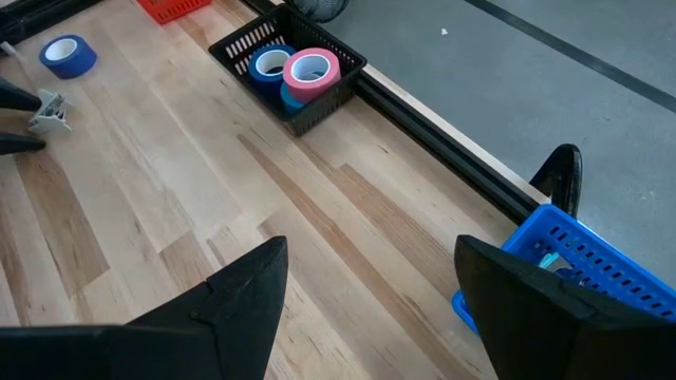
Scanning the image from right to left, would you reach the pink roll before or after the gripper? after
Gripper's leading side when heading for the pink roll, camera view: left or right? left
